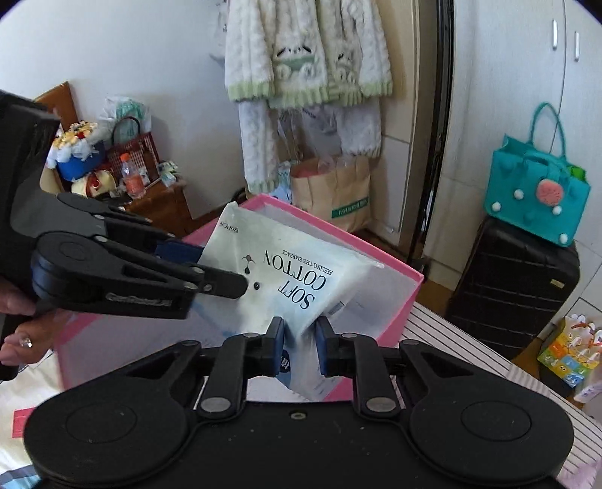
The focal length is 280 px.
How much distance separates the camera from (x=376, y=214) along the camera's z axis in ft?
4.393

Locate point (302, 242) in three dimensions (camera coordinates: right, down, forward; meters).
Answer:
(0.003, -0.011, 0.169)

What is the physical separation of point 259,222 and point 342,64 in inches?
32.61

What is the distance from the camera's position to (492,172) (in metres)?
0.573

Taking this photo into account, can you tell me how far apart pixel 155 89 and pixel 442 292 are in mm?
1578

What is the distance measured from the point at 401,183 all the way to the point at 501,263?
615 millimetres

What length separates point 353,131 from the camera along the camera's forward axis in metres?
1.031

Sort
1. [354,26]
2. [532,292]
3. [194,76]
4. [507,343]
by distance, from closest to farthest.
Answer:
[532,292]
[354,26]
[507,343]
[194,76]

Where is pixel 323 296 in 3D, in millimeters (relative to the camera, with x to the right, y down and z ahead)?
(14, 18, 146)

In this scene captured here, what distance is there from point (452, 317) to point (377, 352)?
96.3cm

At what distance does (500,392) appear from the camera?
5.0 centimetres

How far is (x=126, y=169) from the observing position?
833 mm

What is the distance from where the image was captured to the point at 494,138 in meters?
0.650

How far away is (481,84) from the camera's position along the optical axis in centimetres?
57.6

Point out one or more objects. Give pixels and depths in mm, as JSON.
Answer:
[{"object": "striped cloth", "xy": [452, 331], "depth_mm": 294}, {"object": "pink box", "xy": [391, 301], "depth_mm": 247}]

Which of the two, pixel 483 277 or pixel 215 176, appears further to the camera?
pixel 215 176

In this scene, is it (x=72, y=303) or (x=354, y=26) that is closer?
(x=72, y=303)

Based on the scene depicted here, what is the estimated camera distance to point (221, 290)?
0.573 feet
